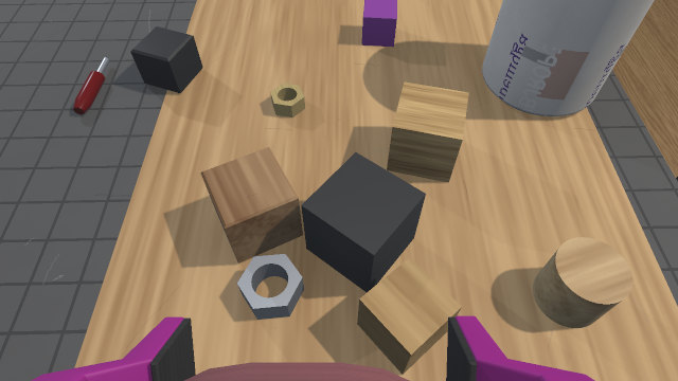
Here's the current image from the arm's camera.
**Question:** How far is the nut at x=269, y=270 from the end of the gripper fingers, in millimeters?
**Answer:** Approx. 85 millimeters

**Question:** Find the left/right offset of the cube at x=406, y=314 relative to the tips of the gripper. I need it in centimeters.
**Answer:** Right: 3.1 centimeters

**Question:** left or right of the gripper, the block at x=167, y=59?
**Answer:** Left

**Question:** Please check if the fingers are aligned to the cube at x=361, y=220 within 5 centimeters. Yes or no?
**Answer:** Yes

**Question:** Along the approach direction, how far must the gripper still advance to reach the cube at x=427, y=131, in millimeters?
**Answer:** Approx. 109 millimeters

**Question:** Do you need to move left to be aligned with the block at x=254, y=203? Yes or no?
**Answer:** Yes

